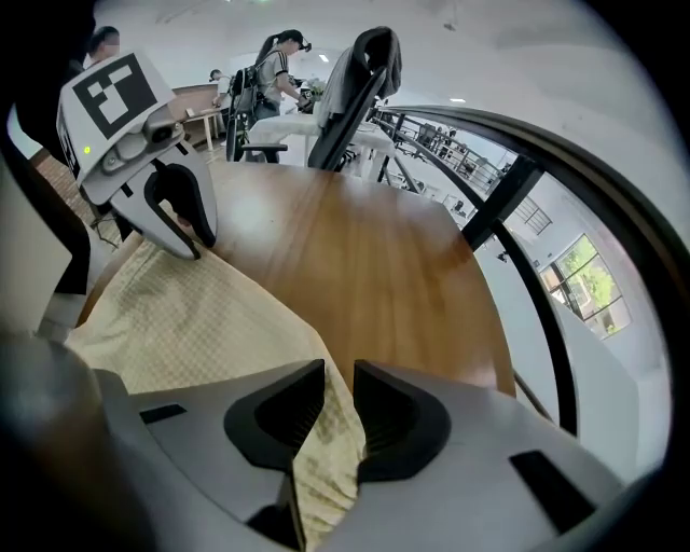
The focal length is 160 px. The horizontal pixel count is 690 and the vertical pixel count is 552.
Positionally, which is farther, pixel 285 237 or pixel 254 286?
pixel 285 237

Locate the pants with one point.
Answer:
(182, 323)

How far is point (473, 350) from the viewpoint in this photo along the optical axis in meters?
0.153

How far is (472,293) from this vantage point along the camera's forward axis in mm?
203

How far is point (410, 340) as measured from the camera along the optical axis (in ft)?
0.492

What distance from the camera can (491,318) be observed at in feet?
0.607

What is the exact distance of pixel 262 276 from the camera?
158mm

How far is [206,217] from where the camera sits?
133 millimetres

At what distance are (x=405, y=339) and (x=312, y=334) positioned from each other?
0.091m

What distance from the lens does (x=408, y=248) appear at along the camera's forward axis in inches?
8.88

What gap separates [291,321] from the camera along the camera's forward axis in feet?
0.447

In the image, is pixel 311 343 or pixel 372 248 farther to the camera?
pixel 372 248

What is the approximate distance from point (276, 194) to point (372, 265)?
20.0 cm

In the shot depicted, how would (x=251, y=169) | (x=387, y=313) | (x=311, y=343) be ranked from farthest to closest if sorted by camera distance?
(x=251, y=169) > (x=387, y=313) > (x=311, y=343)

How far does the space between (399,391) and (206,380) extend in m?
0.144

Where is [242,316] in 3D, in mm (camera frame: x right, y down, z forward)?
(-90, 32, 131)

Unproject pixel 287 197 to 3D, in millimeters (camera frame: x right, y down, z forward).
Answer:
(-90, -137, 242)

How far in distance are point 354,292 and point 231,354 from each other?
12.8 cm
